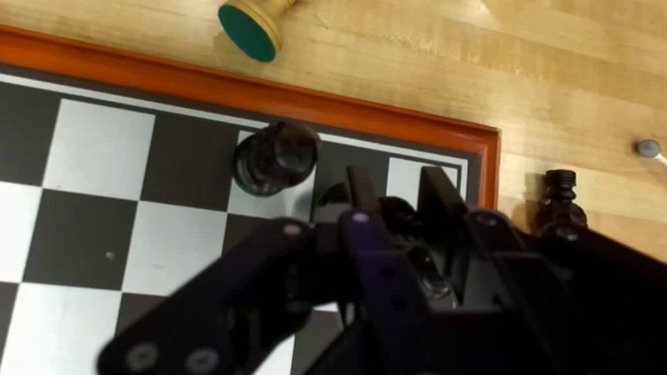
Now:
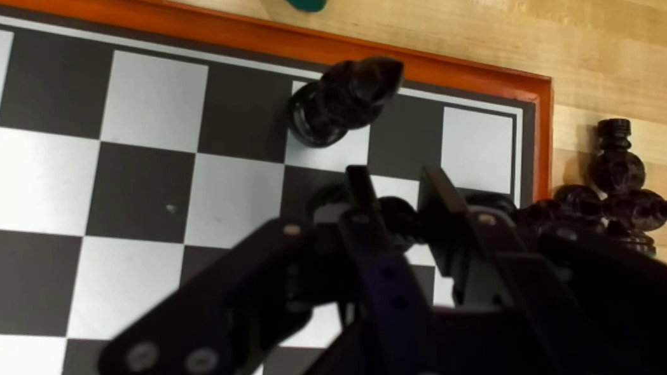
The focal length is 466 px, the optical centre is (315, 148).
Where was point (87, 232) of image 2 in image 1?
[24, 279]
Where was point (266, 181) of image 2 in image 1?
[208, 229]
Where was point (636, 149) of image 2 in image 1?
[582, 198]
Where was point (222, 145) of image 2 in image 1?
[166, 193]
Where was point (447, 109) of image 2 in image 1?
[392, 160]
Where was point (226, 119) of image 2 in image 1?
[171, 168]
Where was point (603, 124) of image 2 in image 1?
[550, 174]
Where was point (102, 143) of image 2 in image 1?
[44, 191]
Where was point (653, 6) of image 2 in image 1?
[605, 58]
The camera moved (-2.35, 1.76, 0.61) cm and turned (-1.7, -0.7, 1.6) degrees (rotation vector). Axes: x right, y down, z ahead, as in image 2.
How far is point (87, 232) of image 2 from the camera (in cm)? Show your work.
Same point in image 1: (24, 279)
Lens distortion: small
Without the rotation = (24, 279) rotated by (1.7, 0.7, -1.6) degrees = (38, 271)
Disparity in x = 38 - 87 = -49 px
Pixels from centre = 38 - 315 = -277 px
Depth = (focal length * move right - pixels from centre * move ahead) / disparity = (466 * (-2.35) - (-277) * 0.61) / (-49) = (-1095.1 - (-168.97)) / (-49) = -926.13 / (-49) = 18.9 cm
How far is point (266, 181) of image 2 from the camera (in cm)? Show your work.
Same point in image 1: (208, 229)
Lens distortion: small
Without the rotation = (208, 229) rotated by (1.7, 0.7, -1.6) degrees = (217, 217)
Disparity in x = 217 - 266 = -49 px
Pixels from centre = 217 - 315 = -98 px
Depth = (focal length * move right - pixels from centre * move ahead) / disparity = (466 * (-2.35) - (-98) * 0.61) / (-49) = (-1095.1 - (-59.78)) / (-49) = -1035.32 / (-49) = 21.1 cm
